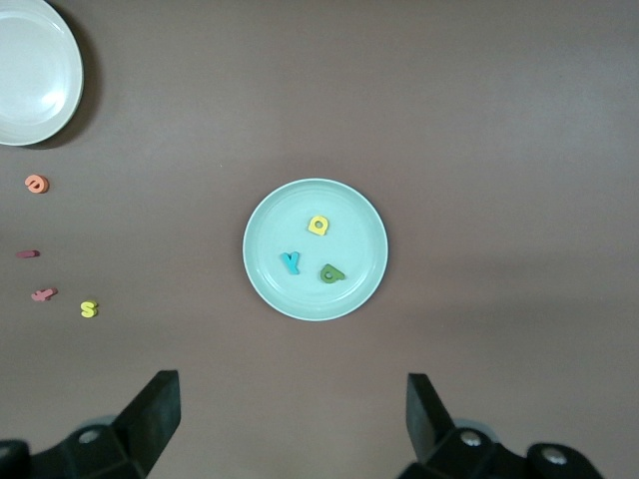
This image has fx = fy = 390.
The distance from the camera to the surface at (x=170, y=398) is 14.2 cm.
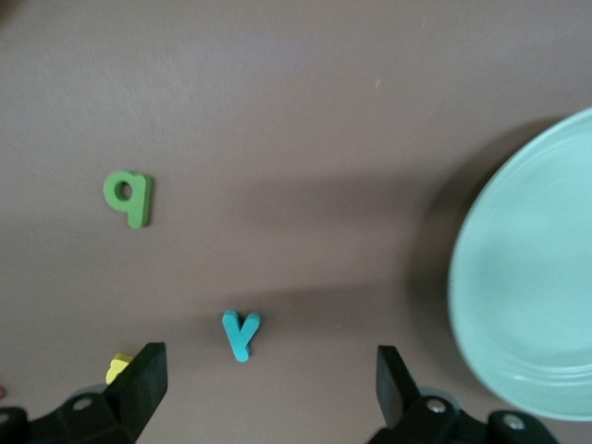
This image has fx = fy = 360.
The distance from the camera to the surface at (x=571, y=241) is 22.4 cm.
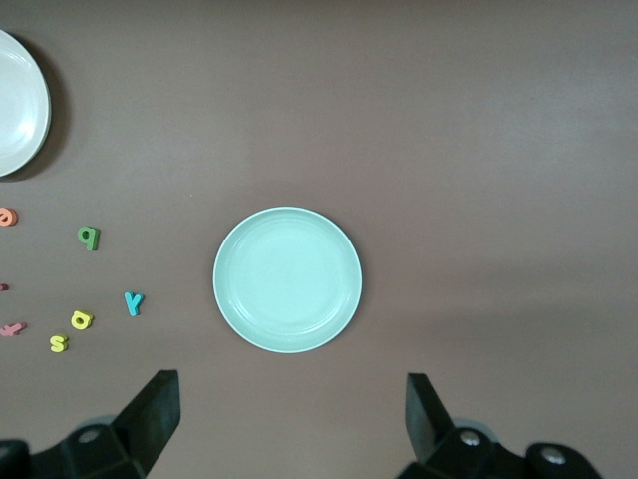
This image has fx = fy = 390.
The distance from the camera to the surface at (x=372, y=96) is 50.6 cm.
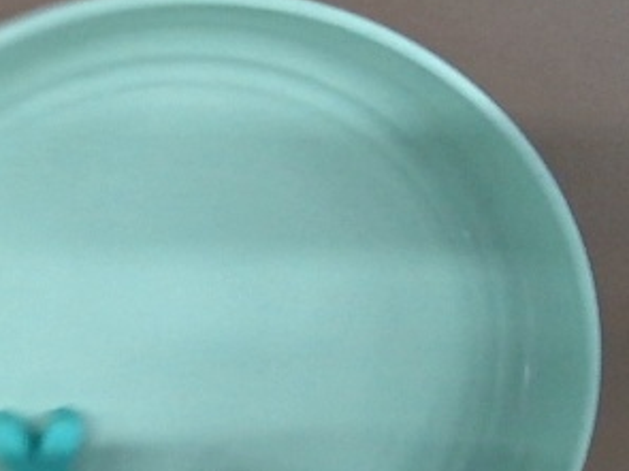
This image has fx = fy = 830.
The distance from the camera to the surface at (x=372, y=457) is 22.5 cm.
